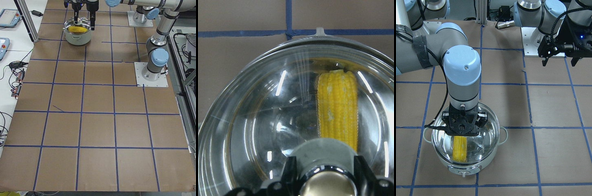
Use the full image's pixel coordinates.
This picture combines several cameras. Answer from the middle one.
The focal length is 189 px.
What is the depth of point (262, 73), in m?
0.21
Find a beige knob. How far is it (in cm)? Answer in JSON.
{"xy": [328, 187], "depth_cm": 13.3}
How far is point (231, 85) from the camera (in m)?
0.20
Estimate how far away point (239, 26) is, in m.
0.32
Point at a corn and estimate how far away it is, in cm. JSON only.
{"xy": [338, 106], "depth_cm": 22.9}
